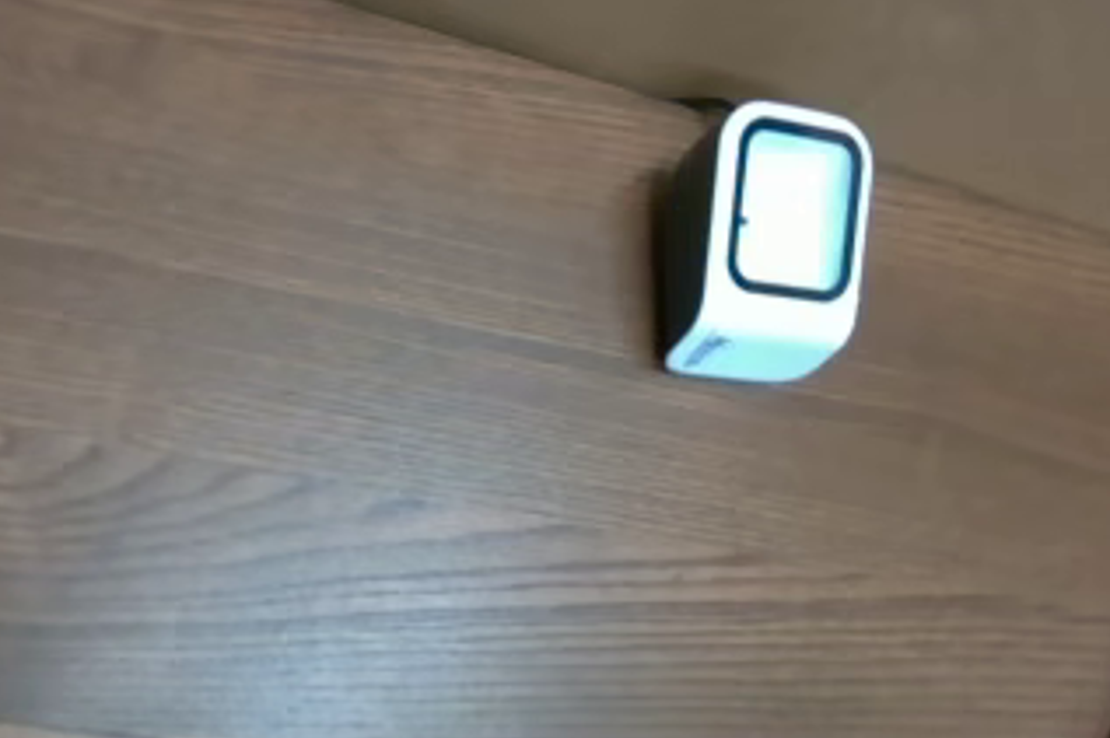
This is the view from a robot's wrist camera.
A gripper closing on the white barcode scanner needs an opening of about 10.1 centimeters.
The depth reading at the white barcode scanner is 55.5 centimeters.
